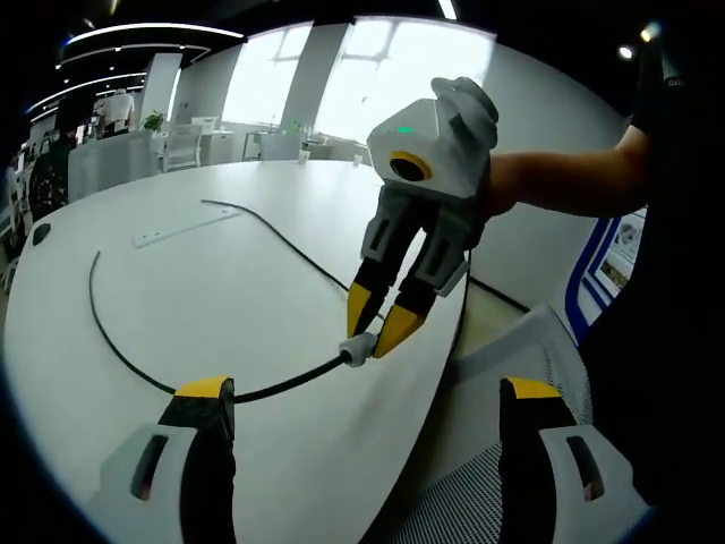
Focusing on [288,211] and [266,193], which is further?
[266,193]

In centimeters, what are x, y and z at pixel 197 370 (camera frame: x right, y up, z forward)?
(-19.4, -11.0, 20.9)

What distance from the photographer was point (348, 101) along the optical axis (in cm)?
238.5

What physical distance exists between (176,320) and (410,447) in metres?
0.337

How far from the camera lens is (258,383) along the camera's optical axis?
0.229m

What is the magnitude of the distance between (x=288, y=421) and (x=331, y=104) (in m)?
3.301

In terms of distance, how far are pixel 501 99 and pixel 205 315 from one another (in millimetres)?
2608

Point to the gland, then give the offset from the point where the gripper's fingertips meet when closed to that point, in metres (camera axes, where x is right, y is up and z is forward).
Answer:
[359, 348], offset (-0.008, 0.004, 0.056)

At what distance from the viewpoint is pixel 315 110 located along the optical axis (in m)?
2.589

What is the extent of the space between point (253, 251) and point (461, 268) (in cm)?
40.4

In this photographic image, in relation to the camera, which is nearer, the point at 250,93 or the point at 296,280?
the point at 296,280

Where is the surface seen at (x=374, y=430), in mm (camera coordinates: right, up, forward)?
(9, -171, 223)

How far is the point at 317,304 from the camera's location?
0.371 m

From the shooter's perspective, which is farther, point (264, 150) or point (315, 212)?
point (264, 150)

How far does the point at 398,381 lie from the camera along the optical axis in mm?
289

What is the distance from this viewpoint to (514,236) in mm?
2004

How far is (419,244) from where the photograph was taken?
2.343 ft

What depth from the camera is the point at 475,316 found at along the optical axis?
77.01 inches
